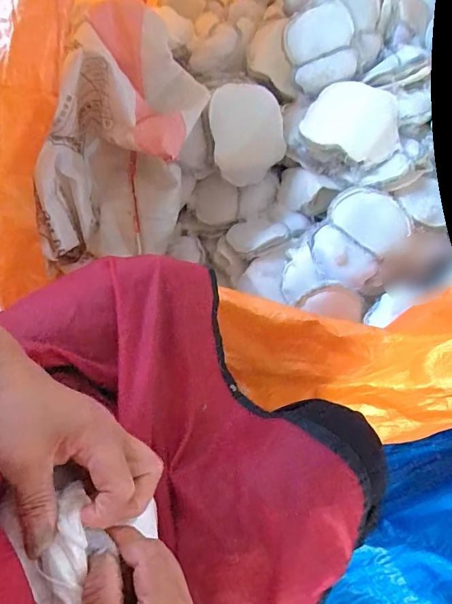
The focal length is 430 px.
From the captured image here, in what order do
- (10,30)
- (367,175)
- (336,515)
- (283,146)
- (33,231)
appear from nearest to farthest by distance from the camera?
(336,515) → (10,30) → (33,231) → (367,175) → (283,146)

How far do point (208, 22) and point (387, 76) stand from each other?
1.320 feet

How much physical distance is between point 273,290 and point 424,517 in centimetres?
46.9

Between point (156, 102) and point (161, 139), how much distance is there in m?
0.155

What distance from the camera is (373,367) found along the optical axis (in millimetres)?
590

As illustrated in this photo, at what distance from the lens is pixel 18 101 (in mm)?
558

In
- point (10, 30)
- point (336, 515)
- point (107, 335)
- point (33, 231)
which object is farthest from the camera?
point (33, 231)

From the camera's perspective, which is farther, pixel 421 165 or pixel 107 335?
pixel 421 165

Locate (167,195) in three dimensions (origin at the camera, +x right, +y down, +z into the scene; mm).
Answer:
(-105, -190, 762)

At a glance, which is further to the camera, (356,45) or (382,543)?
(356,45)

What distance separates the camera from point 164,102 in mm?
807

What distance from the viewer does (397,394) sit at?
0.675 meters

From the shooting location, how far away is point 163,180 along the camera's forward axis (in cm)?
74.9

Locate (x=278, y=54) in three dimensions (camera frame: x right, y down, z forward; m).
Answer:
(0.101, -0.481, 0.830)

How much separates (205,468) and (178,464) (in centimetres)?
2.8

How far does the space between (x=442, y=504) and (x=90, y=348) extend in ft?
2.177

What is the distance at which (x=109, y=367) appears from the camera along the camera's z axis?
435 mm

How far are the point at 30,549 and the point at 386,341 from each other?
451 mm

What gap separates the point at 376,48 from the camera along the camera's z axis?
2.810 ft

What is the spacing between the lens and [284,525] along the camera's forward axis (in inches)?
13.95

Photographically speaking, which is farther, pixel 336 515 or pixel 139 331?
pixel 139 331

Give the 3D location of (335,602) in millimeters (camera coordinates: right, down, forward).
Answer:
(182, 495, 704)

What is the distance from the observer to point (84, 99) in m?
0.726
